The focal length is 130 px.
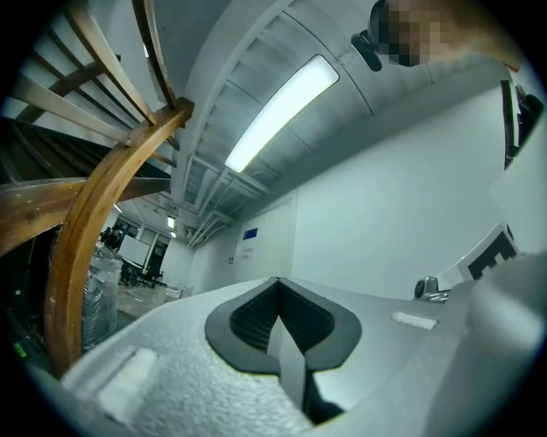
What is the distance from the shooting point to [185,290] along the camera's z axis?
2945 millimetres

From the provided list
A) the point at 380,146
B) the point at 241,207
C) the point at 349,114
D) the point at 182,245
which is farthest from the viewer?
the point at 182,245

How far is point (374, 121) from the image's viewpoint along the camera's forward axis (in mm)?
773

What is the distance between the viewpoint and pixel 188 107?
67.6cm

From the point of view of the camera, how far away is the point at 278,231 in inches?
45.07

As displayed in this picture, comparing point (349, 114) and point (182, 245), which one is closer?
point (349, 114)

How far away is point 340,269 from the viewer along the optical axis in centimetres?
61.7

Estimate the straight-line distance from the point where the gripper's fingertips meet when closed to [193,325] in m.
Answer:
0.082

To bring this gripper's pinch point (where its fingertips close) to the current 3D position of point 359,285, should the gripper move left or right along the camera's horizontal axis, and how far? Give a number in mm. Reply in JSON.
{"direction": "right", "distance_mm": 392}

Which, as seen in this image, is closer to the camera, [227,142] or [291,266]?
[291,266]

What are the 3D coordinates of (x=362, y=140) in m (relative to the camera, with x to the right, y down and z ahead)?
(0.693, -0.601, 0.823)

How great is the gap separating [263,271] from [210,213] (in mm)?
1560

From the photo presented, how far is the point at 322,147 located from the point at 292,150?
31.5cm

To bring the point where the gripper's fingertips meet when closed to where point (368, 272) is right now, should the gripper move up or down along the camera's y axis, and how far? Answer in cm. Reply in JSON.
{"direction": "down", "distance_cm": 21.7}

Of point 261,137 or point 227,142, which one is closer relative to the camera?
point 261,137

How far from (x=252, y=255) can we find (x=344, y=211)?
0.956m

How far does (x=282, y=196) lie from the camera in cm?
135.3

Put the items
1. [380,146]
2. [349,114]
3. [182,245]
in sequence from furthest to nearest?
[182,245]
[349,114]
[380,146]

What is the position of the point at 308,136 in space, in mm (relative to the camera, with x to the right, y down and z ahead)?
(327, -773, 1125)

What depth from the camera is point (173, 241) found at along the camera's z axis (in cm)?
437.0

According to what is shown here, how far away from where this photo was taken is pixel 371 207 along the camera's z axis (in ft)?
2.035

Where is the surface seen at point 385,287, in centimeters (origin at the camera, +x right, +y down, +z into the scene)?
(48.2, 31.3, 41.8)

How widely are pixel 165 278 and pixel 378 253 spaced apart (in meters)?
6.328

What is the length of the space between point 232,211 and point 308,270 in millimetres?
1787

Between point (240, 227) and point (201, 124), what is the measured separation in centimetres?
148.0

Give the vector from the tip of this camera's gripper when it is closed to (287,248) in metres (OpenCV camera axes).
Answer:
(0.086, 0.203, 0.867)

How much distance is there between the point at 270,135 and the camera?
0.875 m
